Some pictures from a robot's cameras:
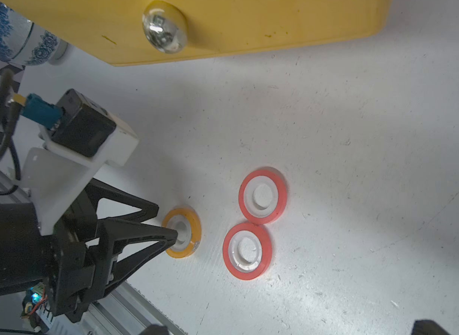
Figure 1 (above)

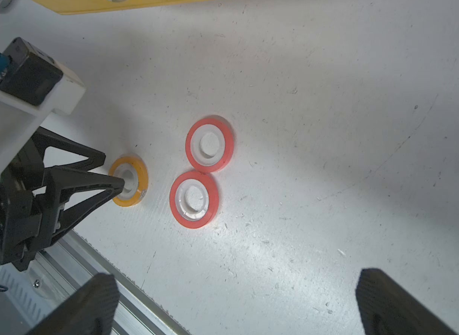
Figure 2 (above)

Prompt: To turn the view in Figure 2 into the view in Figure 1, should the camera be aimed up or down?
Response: up

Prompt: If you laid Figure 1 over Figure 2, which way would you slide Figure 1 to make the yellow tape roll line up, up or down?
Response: up

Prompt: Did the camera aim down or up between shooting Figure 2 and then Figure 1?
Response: up

